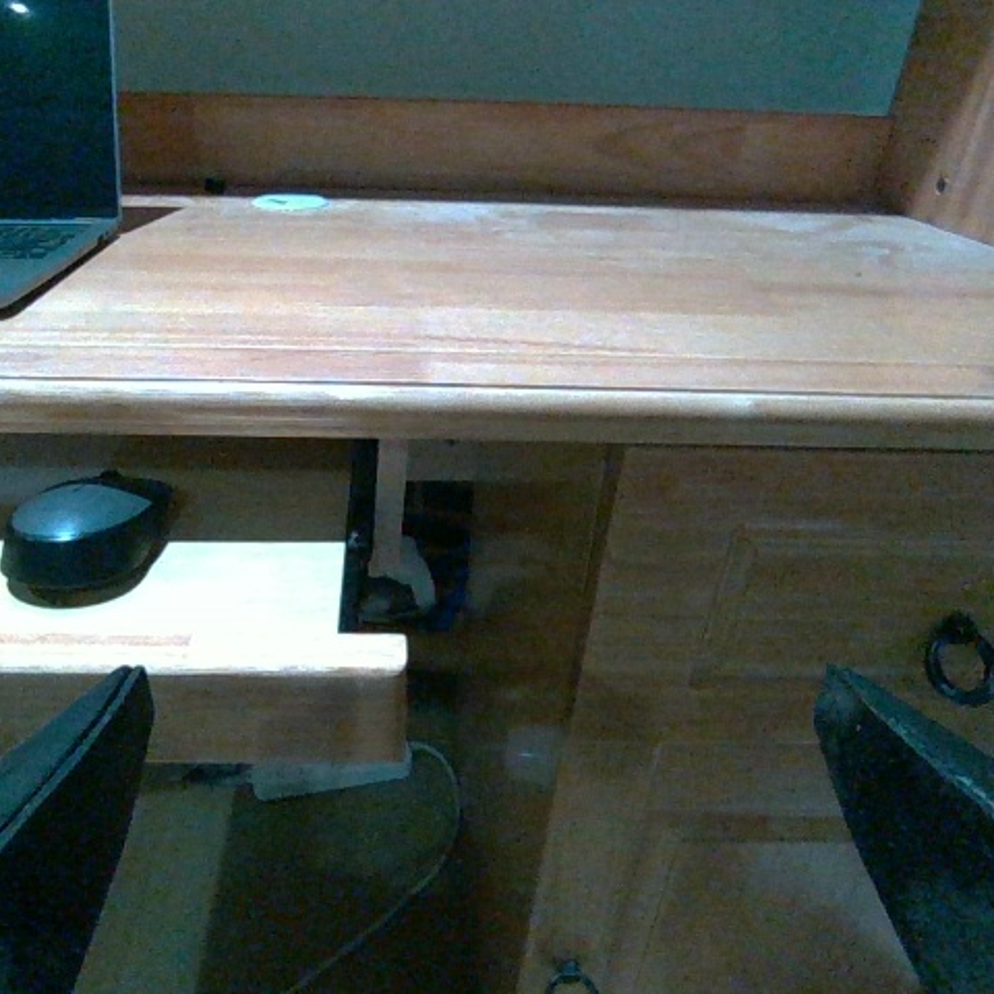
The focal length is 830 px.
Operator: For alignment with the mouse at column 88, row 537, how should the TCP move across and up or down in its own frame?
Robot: 135 mm left, 109 mm down
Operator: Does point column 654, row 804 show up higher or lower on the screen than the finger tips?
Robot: lower
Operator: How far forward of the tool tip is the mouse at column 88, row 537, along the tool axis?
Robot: 207 mm
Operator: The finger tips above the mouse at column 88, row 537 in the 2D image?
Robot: no
